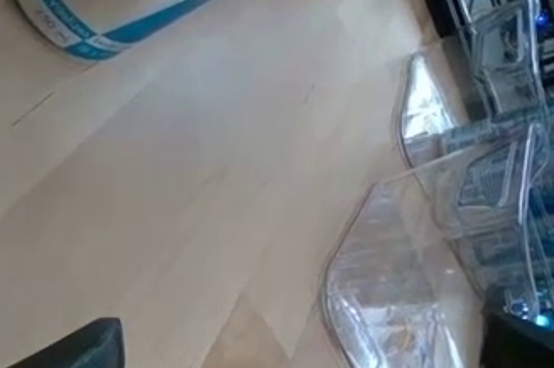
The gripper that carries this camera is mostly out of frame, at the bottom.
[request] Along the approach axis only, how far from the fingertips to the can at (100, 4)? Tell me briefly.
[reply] That'd be 0.088 metres.
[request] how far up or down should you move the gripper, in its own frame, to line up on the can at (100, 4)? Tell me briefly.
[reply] 0.069 metres up relative to the gripper axis.
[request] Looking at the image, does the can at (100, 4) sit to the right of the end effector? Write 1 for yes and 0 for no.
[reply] 0
